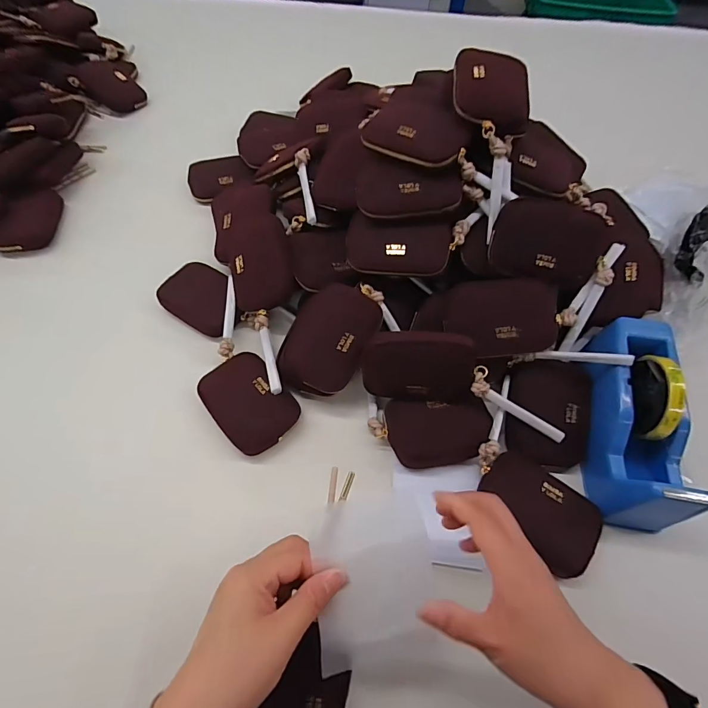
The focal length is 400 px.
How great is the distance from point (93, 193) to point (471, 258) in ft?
2.074

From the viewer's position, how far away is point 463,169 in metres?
0.439

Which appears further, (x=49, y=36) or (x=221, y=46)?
(x=221, y=46)

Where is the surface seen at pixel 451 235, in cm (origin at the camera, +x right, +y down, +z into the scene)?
(11.0, -13.4, 45.6)

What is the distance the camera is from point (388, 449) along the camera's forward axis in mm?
442

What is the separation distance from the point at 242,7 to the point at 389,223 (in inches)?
36.53

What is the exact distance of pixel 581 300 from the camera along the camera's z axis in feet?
1.476

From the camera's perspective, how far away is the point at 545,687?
242mm

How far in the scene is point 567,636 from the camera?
0.251 m

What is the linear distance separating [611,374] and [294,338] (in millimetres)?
342

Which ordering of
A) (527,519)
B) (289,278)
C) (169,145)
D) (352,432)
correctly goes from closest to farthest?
(527,519) < (352,432) < (289,278) < (169,145)

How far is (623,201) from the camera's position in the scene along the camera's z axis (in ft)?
2.012

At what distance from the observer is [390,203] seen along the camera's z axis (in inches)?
18.12

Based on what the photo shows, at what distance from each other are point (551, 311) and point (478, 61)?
0.290 m

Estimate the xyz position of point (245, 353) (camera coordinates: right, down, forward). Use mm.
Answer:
(-132, 0, 492)

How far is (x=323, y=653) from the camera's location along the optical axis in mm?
282

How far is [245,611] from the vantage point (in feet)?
0.831

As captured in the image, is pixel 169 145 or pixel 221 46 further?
pixel 221 46

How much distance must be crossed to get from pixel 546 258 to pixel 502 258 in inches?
1.80

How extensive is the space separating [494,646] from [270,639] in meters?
0.140

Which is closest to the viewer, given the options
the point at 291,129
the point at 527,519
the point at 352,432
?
the point at 527,519

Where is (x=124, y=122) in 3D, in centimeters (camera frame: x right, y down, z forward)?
(-44.7, -45.1, 78.4)
